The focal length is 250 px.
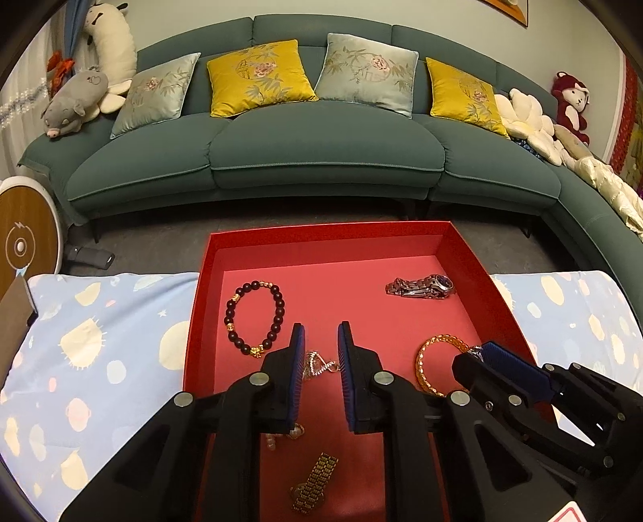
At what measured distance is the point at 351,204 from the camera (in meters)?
1.03

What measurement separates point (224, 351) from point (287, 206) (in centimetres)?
88.6

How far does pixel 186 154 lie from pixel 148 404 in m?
0.68

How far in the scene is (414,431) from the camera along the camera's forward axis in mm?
54

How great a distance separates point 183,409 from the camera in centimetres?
5.9

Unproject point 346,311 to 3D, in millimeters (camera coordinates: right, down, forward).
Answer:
(20, 37, 215)

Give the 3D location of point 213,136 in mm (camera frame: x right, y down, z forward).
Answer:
(-330, -404, 623)

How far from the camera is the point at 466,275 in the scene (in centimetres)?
21.5

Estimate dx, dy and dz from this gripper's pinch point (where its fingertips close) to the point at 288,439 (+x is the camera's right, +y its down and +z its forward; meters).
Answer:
(-0.023, 0.081, 0.009)

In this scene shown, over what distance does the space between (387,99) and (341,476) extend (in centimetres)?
110.7

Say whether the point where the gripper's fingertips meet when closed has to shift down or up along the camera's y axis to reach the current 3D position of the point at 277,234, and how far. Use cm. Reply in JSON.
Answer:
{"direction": "up", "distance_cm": 6.6}

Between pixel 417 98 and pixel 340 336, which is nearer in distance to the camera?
pixel 340 336

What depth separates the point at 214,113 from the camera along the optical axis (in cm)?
75.1

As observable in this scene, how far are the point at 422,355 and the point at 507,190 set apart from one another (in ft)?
2.76

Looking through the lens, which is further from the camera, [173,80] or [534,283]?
[173,80]

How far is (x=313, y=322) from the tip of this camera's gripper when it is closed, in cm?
7.7

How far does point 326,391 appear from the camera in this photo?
167 mm

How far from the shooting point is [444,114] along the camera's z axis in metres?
0.83

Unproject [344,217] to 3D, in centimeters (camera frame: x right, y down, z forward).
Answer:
(8.3, -20.8, 96.4)

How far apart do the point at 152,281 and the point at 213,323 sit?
0.10 metres

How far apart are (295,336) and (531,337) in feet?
0.84

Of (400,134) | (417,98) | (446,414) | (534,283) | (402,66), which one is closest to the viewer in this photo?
(446,414)

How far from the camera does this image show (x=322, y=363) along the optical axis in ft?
0.59

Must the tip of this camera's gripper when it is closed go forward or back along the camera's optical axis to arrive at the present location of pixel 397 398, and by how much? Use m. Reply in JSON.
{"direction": "back", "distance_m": 0.062}

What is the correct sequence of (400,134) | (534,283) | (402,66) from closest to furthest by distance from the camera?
(534,283) → (400,134) → (402,66)

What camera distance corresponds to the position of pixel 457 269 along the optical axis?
0.23 metres

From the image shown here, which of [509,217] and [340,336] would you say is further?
[509,217]
